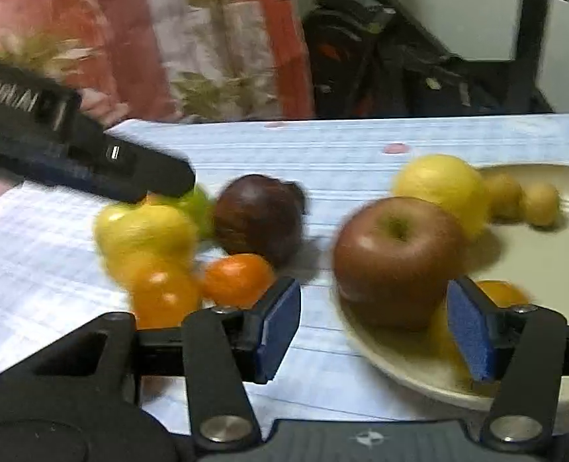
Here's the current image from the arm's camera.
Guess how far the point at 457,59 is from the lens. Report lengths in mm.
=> 889
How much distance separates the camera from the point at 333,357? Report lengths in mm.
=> 247
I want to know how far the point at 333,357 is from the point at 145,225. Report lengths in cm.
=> 13.8
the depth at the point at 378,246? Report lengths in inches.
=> 8.3
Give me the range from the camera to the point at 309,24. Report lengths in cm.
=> 130.4
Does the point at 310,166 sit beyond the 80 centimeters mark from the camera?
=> no
